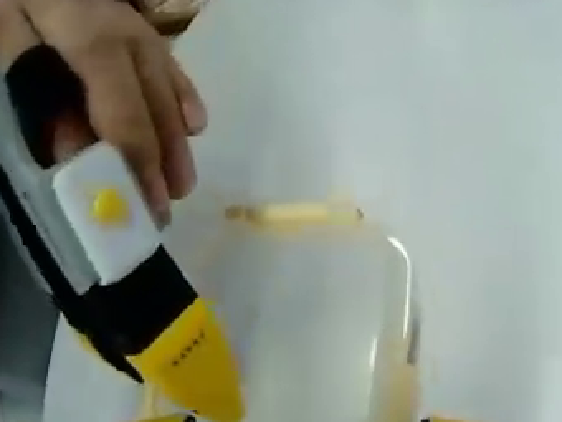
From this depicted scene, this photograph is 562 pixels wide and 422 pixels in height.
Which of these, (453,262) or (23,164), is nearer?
(23,164)

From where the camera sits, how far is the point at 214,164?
0.292 m

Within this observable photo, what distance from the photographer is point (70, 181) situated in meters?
0.071

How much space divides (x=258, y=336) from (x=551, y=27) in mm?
401

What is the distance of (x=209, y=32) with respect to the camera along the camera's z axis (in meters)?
0.428

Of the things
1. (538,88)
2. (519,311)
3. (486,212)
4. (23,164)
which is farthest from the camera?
(538,88)

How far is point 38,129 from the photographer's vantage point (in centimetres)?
7.2

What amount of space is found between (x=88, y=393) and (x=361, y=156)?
0.295 m

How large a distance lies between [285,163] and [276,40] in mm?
178

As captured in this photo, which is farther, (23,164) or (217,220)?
(217,220)

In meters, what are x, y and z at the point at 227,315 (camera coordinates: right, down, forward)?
(-0.036, 0.069, 0.223)

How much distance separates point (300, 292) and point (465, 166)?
0.454ft

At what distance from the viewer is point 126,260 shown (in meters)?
0.080

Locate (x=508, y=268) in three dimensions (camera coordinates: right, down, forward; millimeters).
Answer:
(133, 31, 170)

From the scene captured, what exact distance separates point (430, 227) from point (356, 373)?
99 mm

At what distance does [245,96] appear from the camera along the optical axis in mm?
321

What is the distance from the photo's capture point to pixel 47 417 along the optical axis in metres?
0.241

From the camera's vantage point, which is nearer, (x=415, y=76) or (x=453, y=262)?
(x=453, y=262)

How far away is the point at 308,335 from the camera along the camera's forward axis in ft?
0.649

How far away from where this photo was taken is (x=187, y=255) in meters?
0.258

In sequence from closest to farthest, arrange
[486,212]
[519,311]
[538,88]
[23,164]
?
1. [23,164]
2. [519,311]
3. [486,212]
4. [538,88]

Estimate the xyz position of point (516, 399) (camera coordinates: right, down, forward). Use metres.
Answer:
(0.127, 0.099, 0.135)
